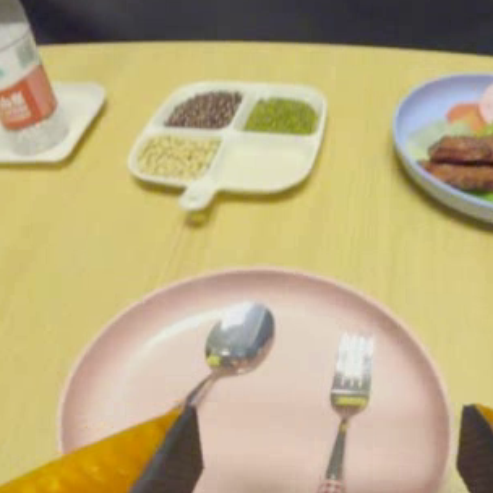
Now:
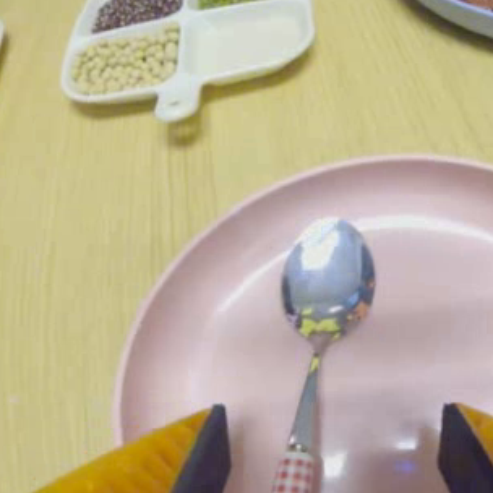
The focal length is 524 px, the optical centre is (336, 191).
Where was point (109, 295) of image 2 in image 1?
[102, 309]
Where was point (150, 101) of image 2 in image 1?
[180, 191]
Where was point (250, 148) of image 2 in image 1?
[234, 243]
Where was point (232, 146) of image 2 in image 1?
[223, 238]
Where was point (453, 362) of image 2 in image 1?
[285, 413]
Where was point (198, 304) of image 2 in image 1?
[150, 329]
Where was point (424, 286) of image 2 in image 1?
[292, 362]
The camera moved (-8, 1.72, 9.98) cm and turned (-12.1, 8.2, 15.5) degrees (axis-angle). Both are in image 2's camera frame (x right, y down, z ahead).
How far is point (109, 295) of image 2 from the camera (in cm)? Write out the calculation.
In image 1: (102, 309)
Lens distortion: too large to triangulate
Estimated depth ≈ 20.8 cm
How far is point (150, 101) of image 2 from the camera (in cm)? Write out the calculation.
In image 1: (180, 191)
Lens distortion: too large to triangulate
Estimated depth ≈ 28.2 cm
